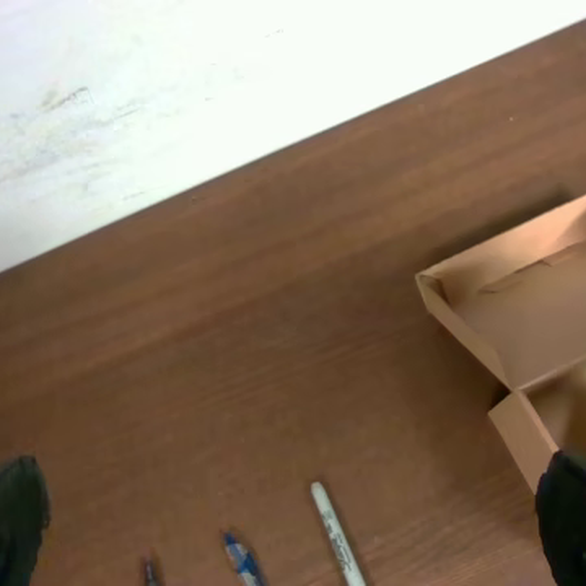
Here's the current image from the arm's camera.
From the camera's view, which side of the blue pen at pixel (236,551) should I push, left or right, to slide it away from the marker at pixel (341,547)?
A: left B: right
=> B
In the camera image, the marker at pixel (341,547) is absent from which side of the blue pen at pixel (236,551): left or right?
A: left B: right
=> A
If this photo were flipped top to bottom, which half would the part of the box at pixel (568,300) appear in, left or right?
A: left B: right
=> B
